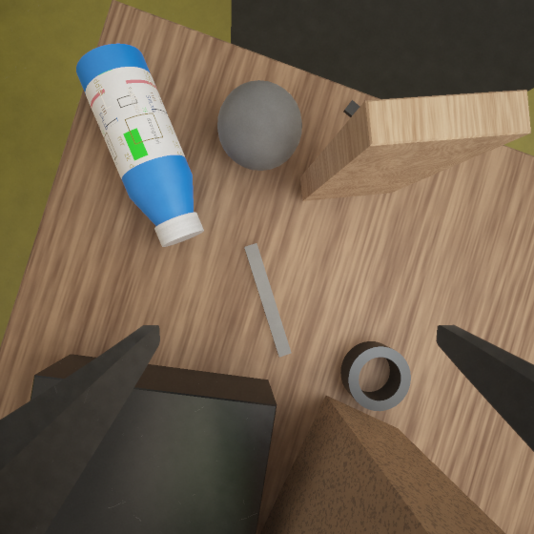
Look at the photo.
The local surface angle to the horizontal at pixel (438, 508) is 90°.
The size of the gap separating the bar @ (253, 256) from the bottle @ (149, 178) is 3.3 centimetres.
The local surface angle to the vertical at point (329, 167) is 0°.
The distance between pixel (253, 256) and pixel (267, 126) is 9.3 centimetres.
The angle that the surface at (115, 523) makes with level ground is 0°.
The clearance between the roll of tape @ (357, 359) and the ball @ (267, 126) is 14.5 centimetres.
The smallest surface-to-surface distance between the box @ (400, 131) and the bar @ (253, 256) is 4.8 centimetres.
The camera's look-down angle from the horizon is 84°.
